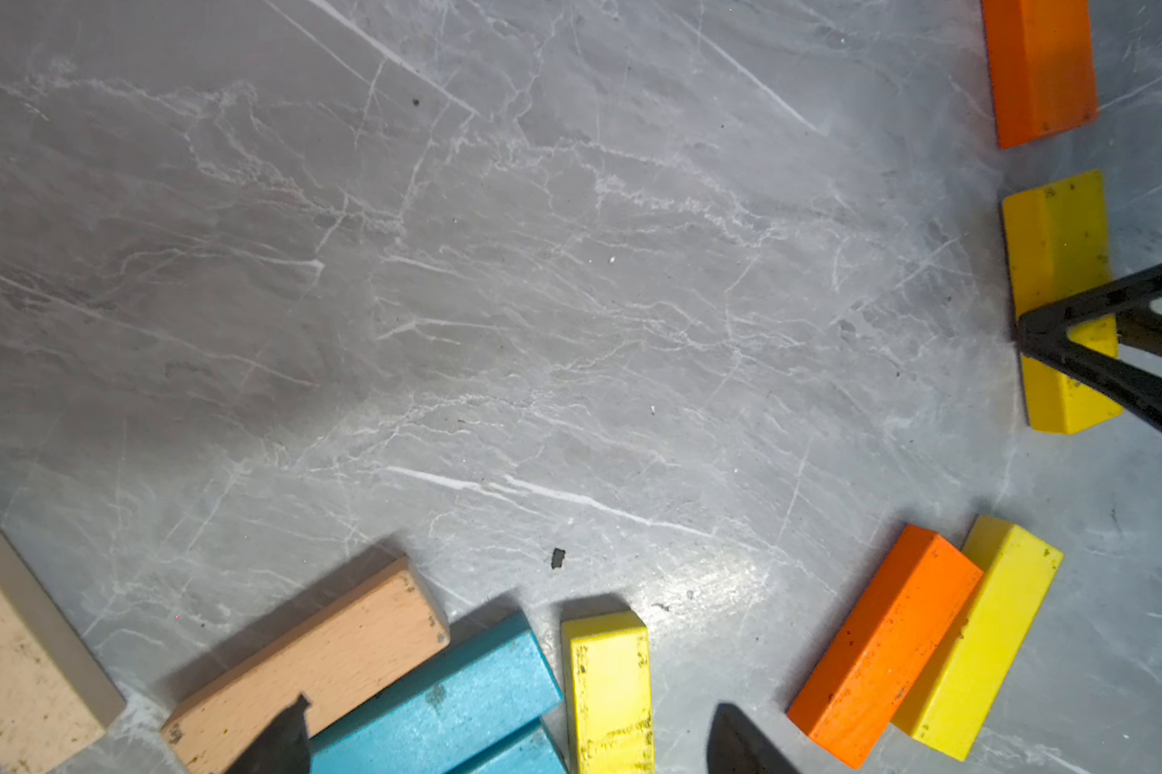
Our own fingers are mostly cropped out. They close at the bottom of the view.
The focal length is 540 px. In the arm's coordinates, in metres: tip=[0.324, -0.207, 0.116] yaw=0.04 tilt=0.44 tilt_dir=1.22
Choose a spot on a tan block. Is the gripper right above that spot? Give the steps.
Tan block: at (317, 666)
Spot straight below the gripper: (465, 559)
Error right in the picture ≈ -0.049 m
Error up in the picture ≈ -0.026 m
Picture right, in the arm's axes = (cos(yaw), sin(yaw)) = (cos(0.04), sin(0.04)) = (0.999, 0.040)
Picture up, in the arm's axes = (-sin(yaw), cos(yaw)) = (-0.040, 0.999)
Move = error right × picture right + error up × picture up = -0.049 × (0.999, 0.040) + (-0.026) × (-0.040, 0.999) = (-0.048, -0.028) m
New position = tip + move = (0.324, -0.207) + (-0.048, -0.028) = (0.276, -0.235) m
Length of the move = √((-0.048)² + (-0.028)²) = 0.056 m
Lined up (within 0.02 m)? 0.056 ≥ 0.02, so no
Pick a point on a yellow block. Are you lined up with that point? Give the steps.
Yellow block: at (610, 742)
Spot straight below the gripper: (465, 559)
Error right in the picture ≈ 0.051 m
Error up in the picture ≈ -0.062 m
Picture right, in the arm's axes = (cos(yaw), sin(yaw)) = (cos(0.04), sin(0.04)) = (0.999, 0.040)
Picture up, in the arm's axes = (-sin(yaw), cos(yaw)) = (-0.040, 0.999)
Move = error right × picture right + error up × picture up = 0.051 × (0.999, 0.040) + (-0.062) × (-0.040, 0.999) = (0.053, -0.060) m
New position = tip + move = (0.324, -0.207) + (0.053, -0.060) = (0.377, -0.267) m
Length of the move = √(0.053² + (-0.060)²) = 0.080 m
Lined up (within 0.02 m)? 0.080 ≥ 0.02, so no
